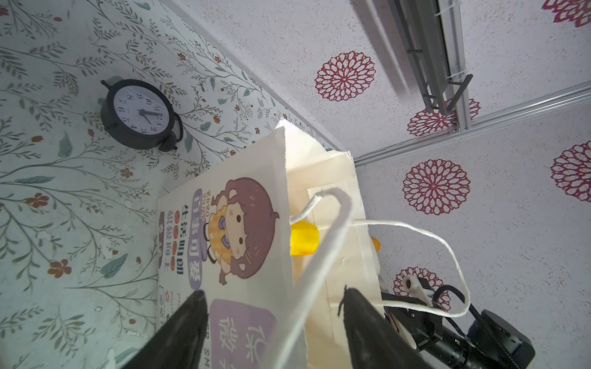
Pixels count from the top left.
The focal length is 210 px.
remaining stroke from the gripper tips to the black alarm clock: 249 millimetres
the black alarm clock left/right of gripper: left
Image up/down needed from the tool axis for the black alarm clock: up
